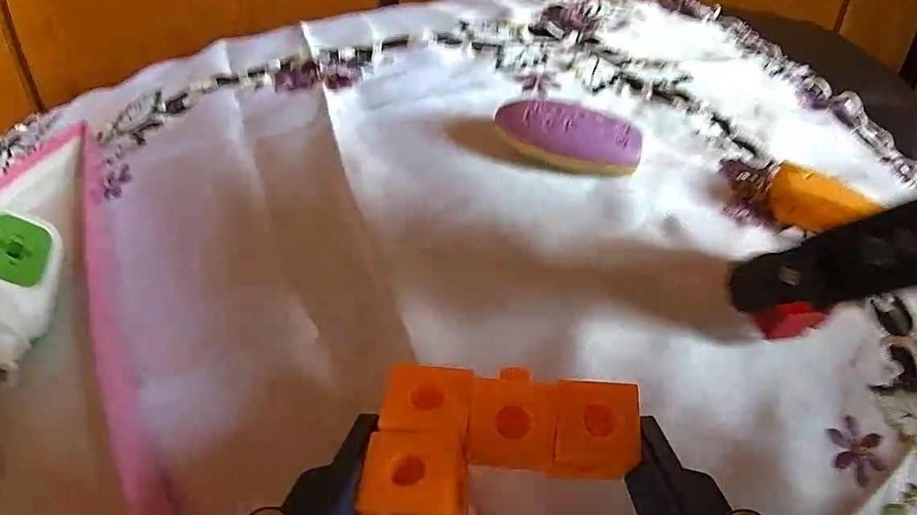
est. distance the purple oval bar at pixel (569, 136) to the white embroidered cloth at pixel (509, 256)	0.070m
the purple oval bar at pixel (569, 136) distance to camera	0.220m
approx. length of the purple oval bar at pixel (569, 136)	0.072m
